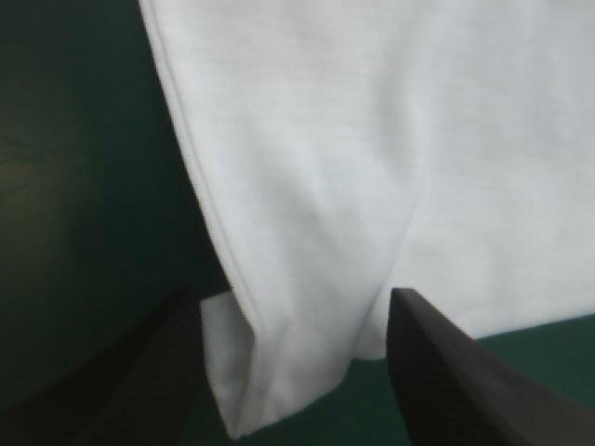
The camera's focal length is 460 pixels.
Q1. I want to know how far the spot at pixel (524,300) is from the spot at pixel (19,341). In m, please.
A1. 0.152 m.

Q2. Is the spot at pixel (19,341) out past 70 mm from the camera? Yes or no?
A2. Yes.

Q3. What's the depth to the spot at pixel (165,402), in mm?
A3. 91 mm.

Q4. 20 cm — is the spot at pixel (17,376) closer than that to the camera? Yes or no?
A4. Yes.

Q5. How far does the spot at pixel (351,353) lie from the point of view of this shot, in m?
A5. 0.144 m.

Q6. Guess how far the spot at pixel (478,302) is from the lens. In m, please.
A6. 0.148 m.

